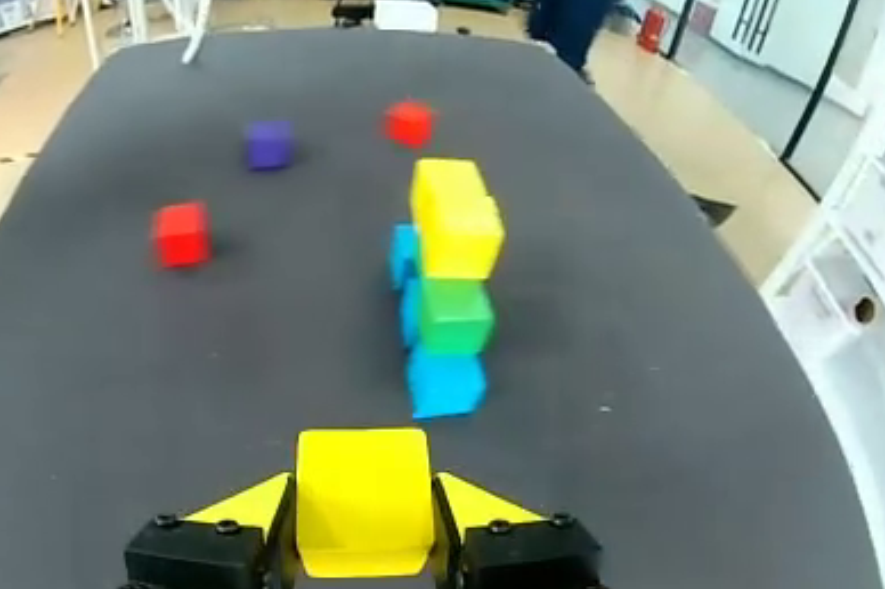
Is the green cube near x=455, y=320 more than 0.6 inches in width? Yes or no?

Yes

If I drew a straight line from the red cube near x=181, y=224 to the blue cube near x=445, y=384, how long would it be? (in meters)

0.192 meters

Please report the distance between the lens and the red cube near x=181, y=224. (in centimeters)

28.8 centimeters

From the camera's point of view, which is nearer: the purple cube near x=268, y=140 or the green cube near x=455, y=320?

The green cube

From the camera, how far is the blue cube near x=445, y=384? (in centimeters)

23.5 centimeters

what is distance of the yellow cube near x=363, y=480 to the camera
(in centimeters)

10.2 centimeters

